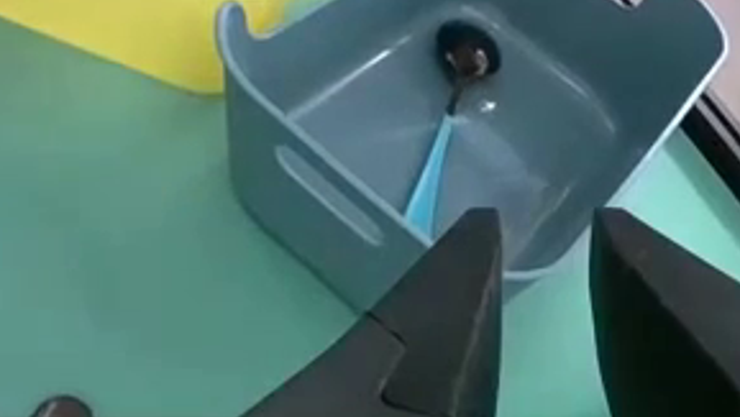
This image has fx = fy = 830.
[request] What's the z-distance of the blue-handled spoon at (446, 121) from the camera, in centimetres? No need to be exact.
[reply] About 38 centimetres
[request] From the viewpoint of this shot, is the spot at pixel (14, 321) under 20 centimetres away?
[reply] No
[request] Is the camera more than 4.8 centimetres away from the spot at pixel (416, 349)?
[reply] Yes
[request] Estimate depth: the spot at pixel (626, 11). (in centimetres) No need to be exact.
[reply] About 38 centimetres
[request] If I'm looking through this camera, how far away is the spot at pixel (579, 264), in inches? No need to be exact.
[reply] About 14 inches
